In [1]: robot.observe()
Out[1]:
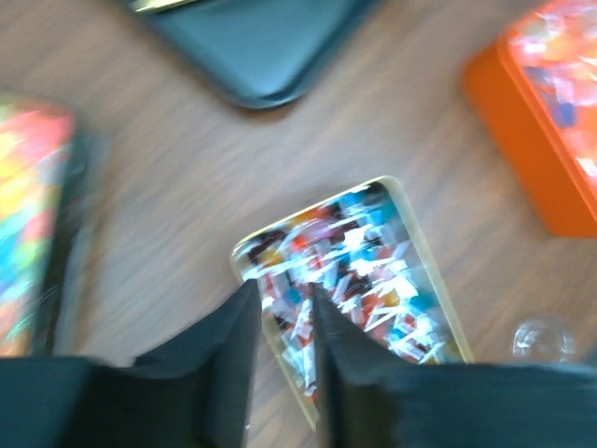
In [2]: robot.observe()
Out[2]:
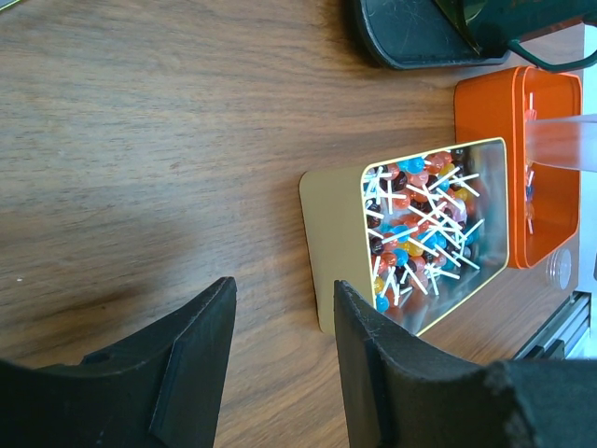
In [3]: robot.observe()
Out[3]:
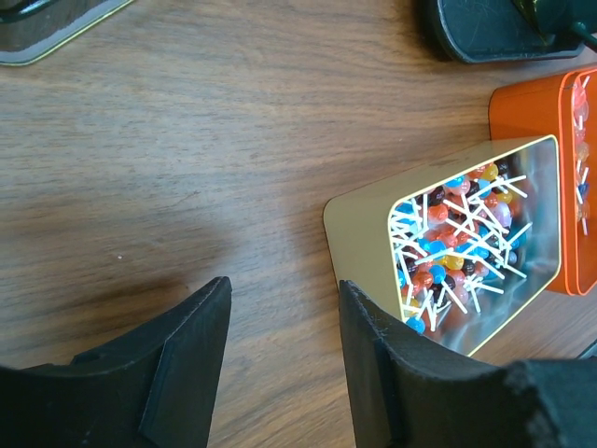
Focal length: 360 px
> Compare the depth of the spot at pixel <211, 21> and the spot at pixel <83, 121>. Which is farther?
spot at pixel <211, 21>
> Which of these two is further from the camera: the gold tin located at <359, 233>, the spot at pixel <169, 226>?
gold tin located at <359, 233>
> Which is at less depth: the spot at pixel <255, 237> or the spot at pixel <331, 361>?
spot at pixel <255, 237>
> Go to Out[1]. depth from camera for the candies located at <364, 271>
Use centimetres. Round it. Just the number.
27
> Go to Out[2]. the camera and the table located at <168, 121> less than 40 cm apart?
yes
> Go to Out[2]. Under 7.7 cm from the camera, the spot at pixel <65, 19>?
no
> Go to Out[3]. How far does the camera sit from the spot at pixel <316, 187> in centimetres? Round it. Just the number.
21
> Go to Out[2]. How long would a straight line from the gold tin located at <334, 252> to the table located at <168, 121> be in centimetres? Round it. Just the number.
11
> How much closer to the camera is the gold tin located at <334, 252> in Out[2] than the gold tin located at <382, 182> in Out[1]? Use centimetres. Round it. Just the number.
6
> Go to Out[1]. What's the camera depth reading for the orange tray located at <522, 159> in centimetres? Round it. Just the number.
30
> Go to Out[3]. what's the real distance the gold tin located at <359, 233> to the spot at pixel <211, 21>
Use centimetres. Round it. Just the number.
12
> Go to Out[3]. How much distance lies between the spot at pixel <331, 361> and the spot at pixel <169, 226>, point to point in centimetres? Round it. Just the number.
13
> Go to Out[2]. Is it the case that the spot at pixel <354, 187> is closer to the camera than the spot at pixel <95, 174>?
no
